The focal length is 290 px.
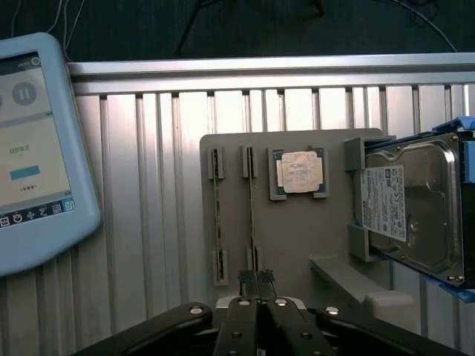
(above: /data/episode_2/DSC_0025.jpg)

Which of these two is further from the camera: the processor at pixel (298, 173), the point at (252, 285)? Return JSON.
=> {"answer": "processor at pixel (298, 173)"}
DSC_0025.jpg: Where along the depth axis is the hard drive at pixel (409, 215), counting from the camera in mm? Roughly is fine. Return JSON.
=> {"answer_mm": 226}
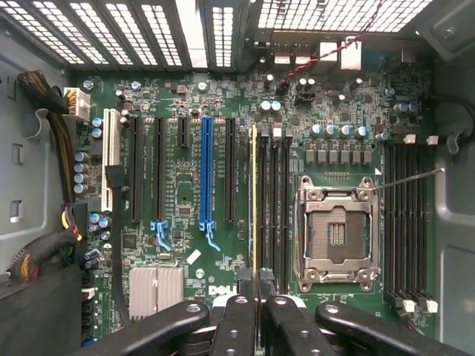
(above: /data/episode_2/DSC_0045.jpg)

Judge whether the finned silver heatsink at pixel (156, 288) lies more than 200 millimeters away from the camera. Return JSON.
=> {"answer": true}
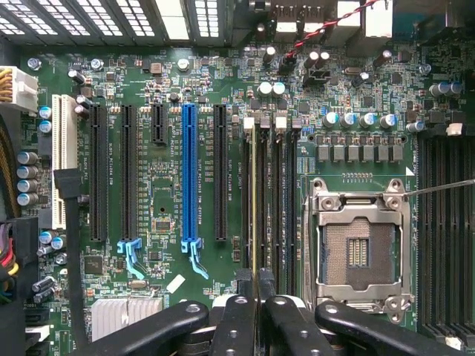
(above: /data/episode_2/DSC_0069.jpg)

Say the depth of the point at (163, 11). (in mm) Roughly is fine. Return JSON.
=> {"answer_mm": 161}
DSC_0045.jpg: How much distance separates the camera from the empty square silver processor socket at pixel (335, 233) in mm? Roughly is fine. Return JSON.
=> {"answer_mm": 258}
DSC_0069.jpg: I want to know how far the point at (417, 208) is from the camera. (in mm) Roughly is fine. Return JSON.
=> {"answer_mm": 206}
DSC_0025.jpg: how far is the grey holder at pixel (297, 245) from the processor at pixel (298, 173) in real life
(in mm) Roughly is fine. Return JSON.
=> {"answer_mm": 81}
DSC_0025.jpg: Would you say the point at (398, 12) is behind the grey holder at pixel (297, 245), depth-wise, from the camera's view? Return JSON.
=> {"answer": true}
